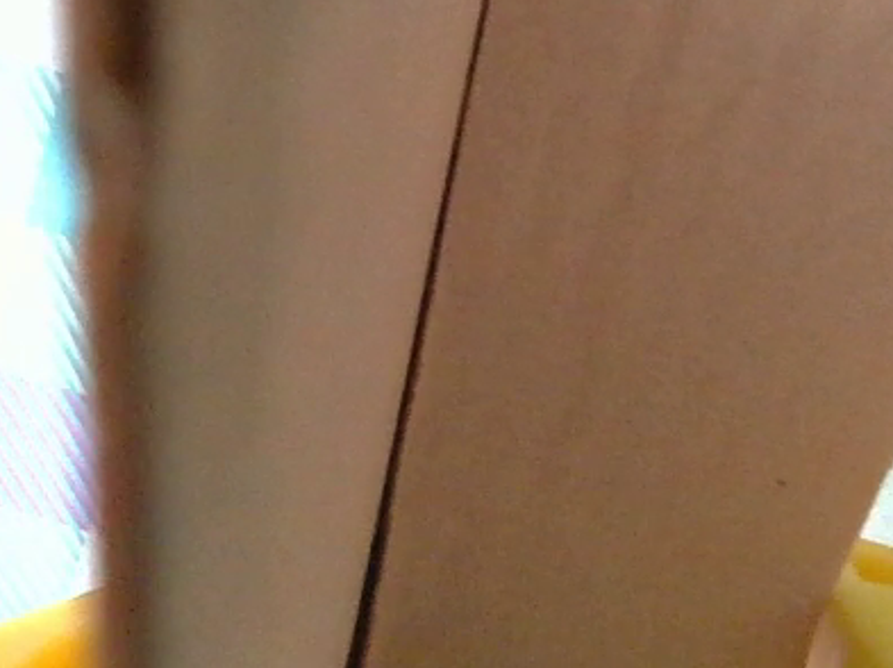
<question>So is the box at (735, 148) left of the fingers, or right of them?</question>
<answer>right</answer>
